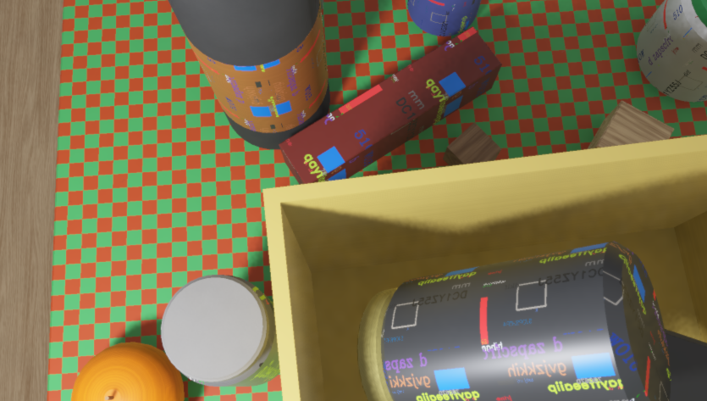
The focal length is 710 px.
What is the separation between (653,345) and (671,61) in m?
0.300

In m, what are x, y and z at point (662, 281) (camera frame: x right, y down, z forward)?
(0.237, 0.062, 0.540)

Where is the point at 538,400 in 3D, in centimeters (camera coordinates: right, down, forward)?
(8.1, 8.7, 30.8)

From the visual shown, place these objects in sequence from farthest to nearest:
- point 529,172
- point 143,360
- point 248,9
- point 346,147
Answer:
1. point 346,147
2. point 143,360
3. point 248,9
4. point 529,172

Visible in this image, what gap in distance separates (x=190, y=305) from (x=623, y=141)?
1.101 feet

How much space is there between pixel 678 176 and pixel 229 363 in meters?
0.267

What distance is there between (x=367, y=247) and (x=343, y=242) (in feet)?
0.103

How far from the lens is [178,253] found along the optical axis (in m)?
0.554

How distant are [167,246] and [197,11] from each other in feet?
0.785

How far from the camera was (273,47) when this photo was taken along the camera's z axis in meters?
0.410

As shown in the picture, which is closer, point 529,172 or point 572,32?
point 529,172

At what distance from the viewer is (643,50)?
0.574 meters

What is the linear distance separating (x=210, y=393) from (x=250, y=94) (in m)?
0.226

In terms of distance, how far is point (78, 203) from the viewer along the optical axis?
0.565 meters

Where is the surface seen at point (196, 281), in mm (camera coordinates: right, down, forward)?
(-89, 46, 403)

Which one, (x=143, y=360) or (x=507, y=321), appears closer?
(x=507, y=321)

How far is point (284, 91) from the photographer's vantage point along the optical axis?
47.0 cm

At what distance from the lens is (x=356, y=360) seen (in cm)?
52.7

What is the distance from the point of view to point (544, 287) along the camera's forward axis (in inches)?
12.28

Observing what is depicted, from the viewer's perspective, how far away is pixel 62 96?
23.16 inches

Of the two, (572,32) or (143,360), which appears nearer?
(143,360)

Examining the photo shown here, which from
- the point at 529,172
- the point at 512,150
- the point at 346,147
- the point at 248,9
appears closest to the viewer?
the point at 529,172

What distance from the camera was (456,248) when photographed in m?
0.520
